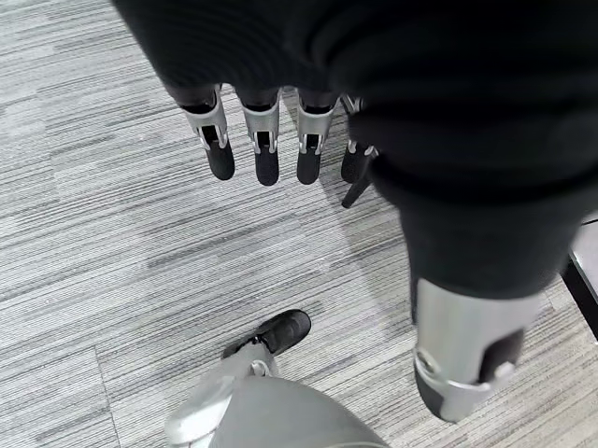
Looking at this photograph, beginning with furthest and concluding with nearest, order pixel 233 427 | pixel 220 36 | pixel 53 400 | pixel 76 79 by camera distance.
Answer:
pixel 76 79 → pixel 53 400 → pixel 233 427 → pixel 220 36

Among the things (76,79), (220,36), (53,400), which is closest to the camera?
(220,36)

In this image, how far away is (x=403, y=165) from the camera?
2.73 inches

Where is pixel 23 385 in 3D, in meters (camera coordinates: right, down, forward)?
(-0.498, 0.259, 0.508)

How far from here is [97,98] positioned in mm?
666

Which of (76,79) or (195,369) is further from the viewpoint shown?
(76,79)

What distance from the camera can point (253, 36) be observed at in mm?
59

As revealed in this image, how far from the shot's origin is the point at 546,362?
0.652 m

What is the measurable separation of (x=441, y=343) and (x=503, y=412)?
27.93 inches

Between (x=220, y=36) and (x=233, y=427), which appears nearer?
(x=220, y=36)

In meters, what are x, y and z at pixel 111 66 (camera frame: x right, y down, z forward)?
(-0.460, -0.413, 0.693)

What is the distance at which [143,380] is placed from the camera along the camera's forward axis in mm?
537

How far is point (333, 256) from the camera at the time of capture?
0.644 m

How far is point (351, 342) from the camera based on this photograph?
603 millimetres

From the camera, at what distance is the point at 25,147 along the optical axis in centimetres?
61.4

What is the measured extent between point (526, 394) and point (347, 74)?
2.705ft

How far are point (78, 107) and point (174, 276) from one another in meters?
0.450

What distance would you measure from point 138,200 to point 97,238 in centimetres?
10.8

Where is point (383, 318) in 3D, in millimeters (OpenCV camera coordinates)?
(167, 169, 624)

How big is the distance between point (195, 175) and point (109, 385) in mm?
437

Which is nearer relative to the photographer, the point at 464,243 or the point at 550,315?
the point at 464,243

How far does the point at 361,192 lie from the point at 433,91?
0.630 meters

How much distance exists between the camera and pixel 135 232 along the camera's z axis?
1.966ft
